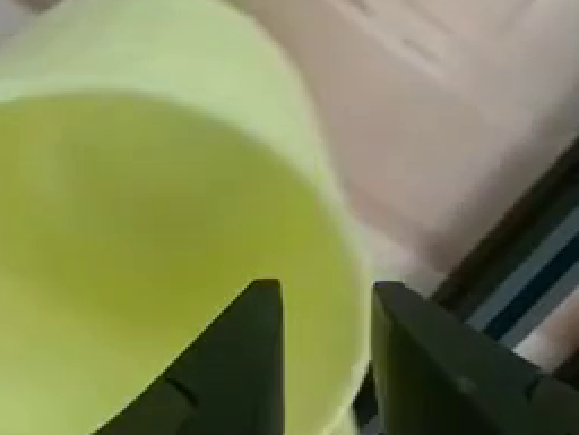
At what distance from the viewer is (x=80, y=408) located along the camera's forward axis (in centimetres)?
15.6

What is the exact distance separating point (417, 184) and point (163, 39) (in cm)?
10.8

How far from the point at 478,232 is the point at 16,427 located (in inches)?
5.60

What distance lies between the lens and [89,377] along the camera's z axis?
16.5cm

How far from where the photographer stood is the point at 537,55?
200 millimetres

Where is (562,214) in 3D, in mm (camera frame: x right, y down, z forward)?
(74, -1, 201)

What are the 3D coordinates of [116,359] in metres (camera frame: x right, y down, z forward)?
(-0.041, 0.033, 0.174)

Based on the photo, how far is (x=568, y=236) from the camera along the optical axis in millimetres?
200

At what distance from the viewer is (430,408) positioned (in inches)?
3.33

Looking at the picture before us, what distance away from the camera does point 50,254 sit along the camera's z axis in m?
0.182

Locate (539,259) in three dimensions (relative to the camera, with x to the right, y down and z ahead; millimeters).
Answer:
(69, 11, 204)

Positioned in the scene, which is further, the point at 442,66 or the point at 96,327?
the point at 442,66

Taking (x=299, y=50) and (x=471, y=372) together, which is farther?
(x=299, y=50)

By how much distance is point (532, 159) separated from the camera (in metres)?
0.215

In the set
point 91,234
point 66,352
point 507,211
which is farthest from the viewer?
point 507,211

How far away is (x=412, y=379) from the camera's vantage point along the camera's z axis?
9.0 cm

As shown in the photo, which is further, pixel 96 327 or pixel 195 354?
pixel 96 327

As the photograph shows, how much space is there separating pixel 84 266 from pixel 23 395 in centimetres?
4.5

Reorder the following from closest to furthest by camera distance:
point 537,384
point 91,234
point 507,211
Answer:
point 537,384 < point 91,234 < point 507,211

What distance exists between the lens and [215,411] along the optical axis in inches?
2.68

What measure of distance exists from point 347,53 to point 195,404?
0.143 m

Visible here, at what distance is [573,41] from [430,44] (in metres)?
0.039

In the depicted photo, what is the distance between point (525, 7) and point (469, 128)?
0.036 meters
